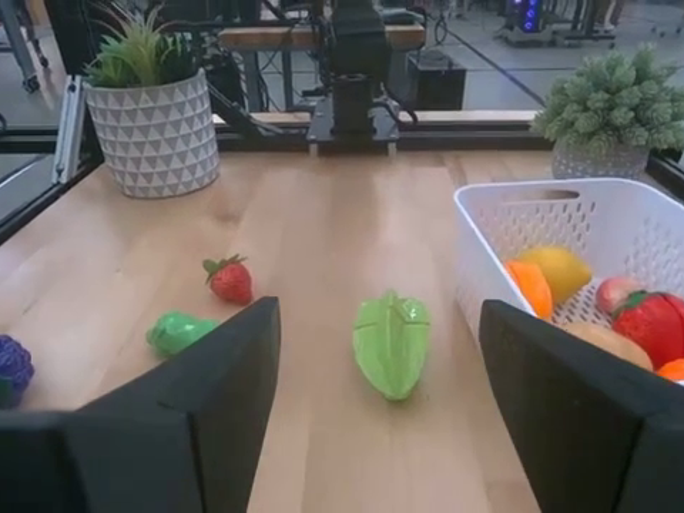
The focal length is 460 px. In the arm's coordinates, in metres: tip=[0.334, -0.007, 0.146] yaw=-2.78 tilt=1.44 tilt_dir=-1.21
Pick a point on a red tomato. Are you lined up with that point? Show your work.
Red tomato: pixel (656, 321)
Where the gripper would land if lowered straight down: below the picture
Error right in the picture ≈ 0.189 m
Error up in the picture ≈ 0.146 m
Picture right, in the arm's axes = (cos(yaw), sin(yaw)) = (cos(-2.78), sin(-2.78)) = (-0.935, -0.354)
Picture up, in the arm's axes = (-sin(yaw), cos(yaw)) = (0.354, -0.935)
Move = error right * picture right + error up * picture up = 0.189 * (-0.935, -0.354) + 0.146 * (0.354, -0.935) = (-0.125, -0.203) m
Goal = tip + move = (0.334, -0.007) + (-0.125, -0.203) = (0.209, -0.210) m
Length of the move = sqrt((-0.125)^2 + (-0.203)^2) = 0.238 m
Lined up (within 0.02 m)? 0.238 >= 0.02, so no
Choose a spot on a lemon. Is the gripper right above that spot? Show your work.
Lemon: pixel (563, 268)
Where the gripper would land if lowered straight down: below the picture
Error right in the picture ≈ 0.149 m
Error up in the picture ≈ 0.197 m
Picture right, in the arm's axes = (cos(yaw), sin(yaw)) = (cos(-2.78), sin(-2.78)) = (-0.935, -0.354)
Picture up, in the arm's axes = (-sin(yaw), cos(yaw)) = (0.354, -0.935)
Move = error right * picture right + error up * picture up = 0.149 * (-0.935, -0.354) + 0.197 * (0.354, -0.935) = (-0.070, -0.237) m
Goal = tip + move = (0.334, -0.007) + (-0.070, -0.237) = (0.264, -0.244) m
Length of the move = sqrt((-0.070)^2 + (-0.237)^2) = 0.247 m
Lined up (within 0.02 m)? 0.247 >= 0.02, so no
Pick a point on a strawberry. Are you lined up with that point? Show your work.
Strawberry: pixel (228, 280)
Where the gripper would land if lowered straight down: below the picture
Error right in the picture ≈ -0.097 m
Error up in the picture ≈ 0.218 m
Picture right, in the arm's axes = (cos(yaw), sin(yaw)) = (cos(-2.78), sin(-2.78)) = (-0.935, -0.354)
Picture up, in the arm's axes = (-sin(yaw), cos(yaw)) = (0.354, -0.935)
Move = error right * picture right + error up * picture up = -0.097 * (-0.935, -0.354) + 0.218 * (0.354, -0.935) = (0.168, -0.169) m
Goal = tip + move = (0.334, -0.007) + (0.168, -0.169) = (0.502, -0.176) m
Length of the move = sqrt(0.168^2 + (-0.169)^2) = 0.238 m
Lined up (within 0.02 m)? 0.238 >= 0.02, so no
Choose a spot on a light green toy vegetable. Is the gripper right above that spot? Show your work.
Light green toy vegetable: pixel (392, 318)
Where the gripper would land if lowered straight down: below the picture
Error right in the picture ≈ 0.023 m
Error up in the picture ≈ 0.152 m
Picture right, in the arm's axes = (cos(yaw), sin(yaw)) = (cos(-2.78), sin(-2.78)) = (-0.935, -0.354)
Picture up, in the arm's axes = (-sin(yaw), cos(yaw)) = (0.354, -0.935)
Move = error right * picture right + error up * picture up = 0.023 * (-0.935, -0.354) + 0.152 * (0.354, -0.935) = (0.032, -0.150) m
Goal = tip + move = (0.334, -0.007) + (0.032, -0.150) = (0.366, -0.157) m
Length of the move = sqrt(0.032^2 + (-0.150)^2) = 0.153 m
Lined up (within 0.02 m)? 0.153 >= 0.02, so no
